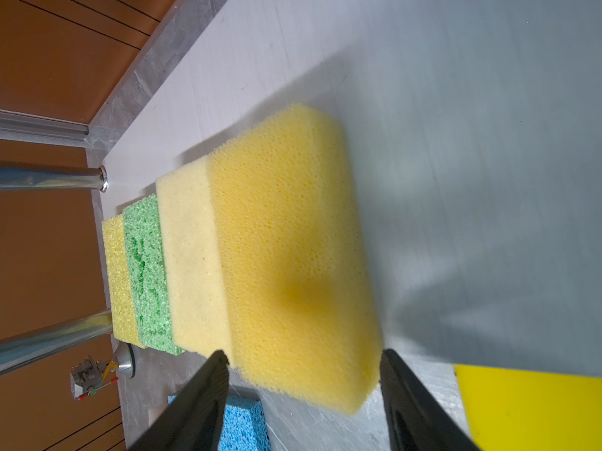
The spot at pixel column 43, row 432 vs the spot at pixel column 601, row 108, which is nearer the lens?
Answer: The spot at pixel column 601, row 108.
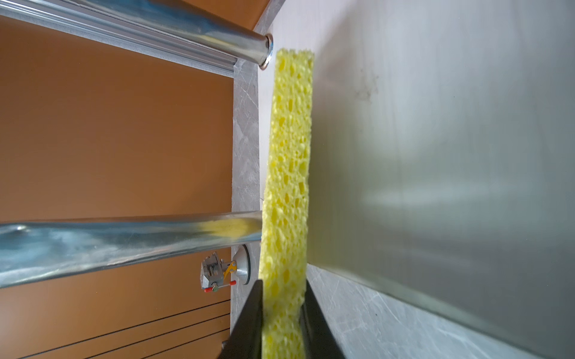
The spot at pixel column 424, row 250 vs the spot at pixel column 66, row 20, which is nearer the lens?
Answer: The spot at pixel column 424, row 250.
